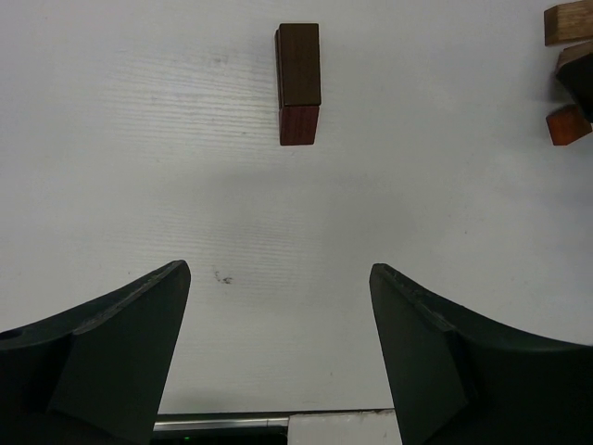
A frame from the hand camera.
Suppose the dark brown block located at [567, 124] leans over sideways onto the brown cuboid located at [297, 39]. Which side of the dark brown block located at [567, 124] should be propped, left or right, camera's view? Left.
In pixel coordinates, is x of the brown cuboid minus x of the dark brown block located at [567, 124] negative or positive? Negative.
